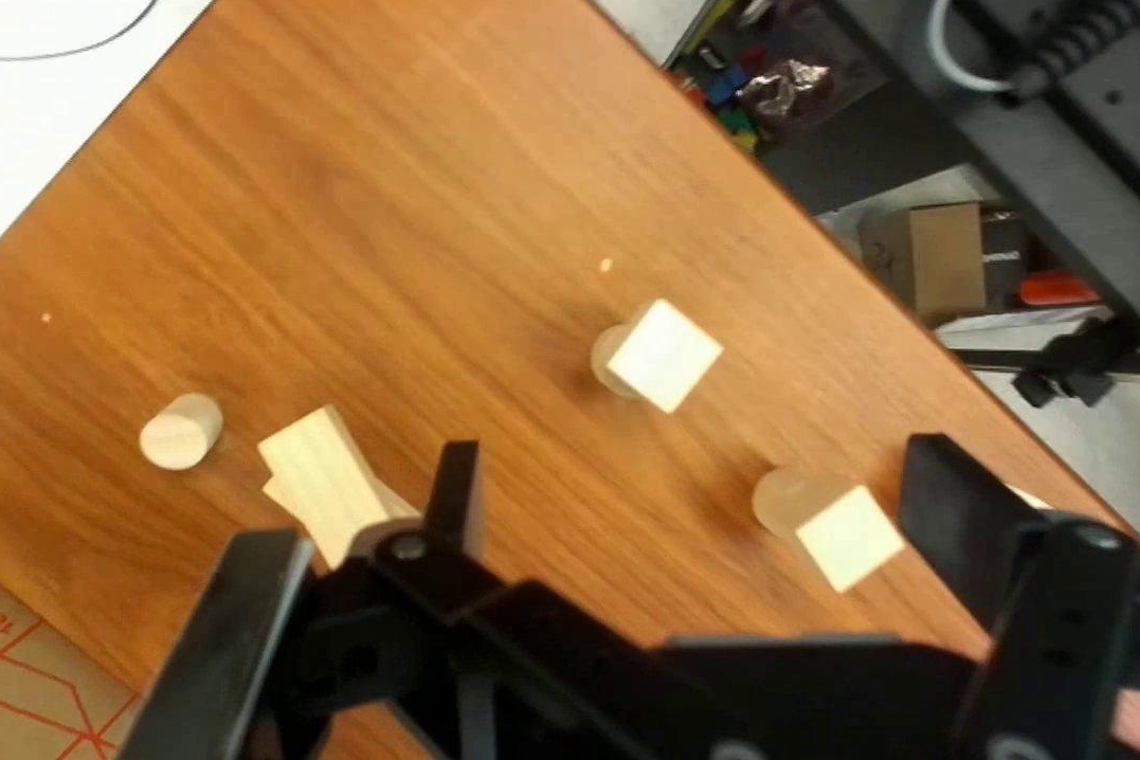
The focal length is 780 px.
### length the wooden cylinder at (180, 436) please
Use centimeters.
3

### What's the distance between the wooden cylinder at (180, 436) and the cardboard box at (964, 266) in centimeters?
101

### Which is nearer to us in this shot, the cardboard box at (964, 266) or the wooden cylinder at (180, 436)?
wooden cylinder

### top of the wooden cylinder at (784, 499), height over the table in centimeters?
5

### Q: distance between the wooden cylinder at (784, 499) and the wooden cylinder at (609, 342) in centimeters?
9

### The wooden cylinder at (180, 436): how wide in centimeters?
2

